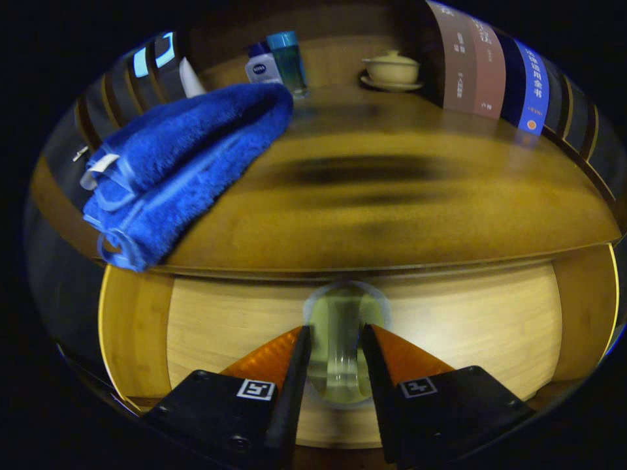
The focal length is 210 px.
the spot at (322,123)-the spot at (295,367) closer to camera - the spot at (295,367)
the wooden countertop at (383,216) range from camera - 9.8 cm
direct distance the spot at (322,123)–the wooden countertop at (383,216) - 13.4 cm
